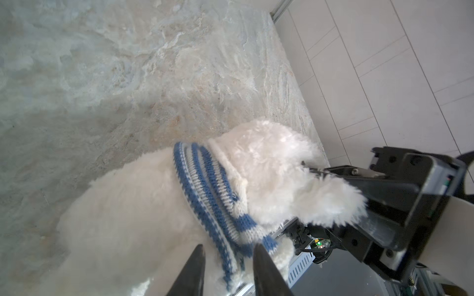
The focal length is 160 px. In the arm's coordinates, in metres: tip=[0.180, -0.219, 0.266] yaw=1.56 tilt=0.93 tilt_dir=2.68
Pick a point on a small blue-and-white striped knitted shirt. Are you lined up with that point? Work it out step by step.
Small blue-and-white striped knitted shirt: at (232, 229)
Where the gripper would land if it went straight down: (213, 249)
Gap right in the picture: about 0.013 m
Gap up in the picture: about 0.010 m
Picture right, in the arm's axes = (cos(yaw), sin(yaw)) = (cos(1.56), sin(1.56)) = (0.011, 1.000)
Picture up, in the arm's axes = (-sin(yaw), cos(yaw)) = (-1.000, 0.011)
Move = gap right * picture right + gap up * picture up = 0.013 * (0.011, 1.000) + 0.010 * (-1.000, 0.011) = (-0.010, 0.013) m
Target = tip + move = (0.180, -0.219) + (-0.010, 0.013) = (0.170, -0.206) m
Length of the move = sqrt((-0.010)^2 + 0.013^2) = 0.016 m
Lined up (within 0.02 m)? 0.016 < 0.02, so yes
